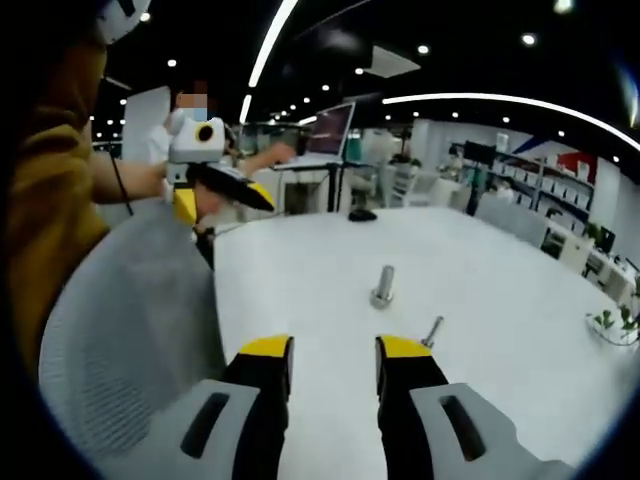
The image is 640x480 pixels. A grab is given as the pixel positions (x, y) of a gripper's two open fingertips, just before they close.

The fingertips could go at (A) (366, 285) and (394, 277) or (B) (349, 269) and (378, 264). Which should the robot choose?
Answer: A

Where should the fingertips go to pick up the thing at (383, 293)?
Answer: [[365, 282], [404, 287]]

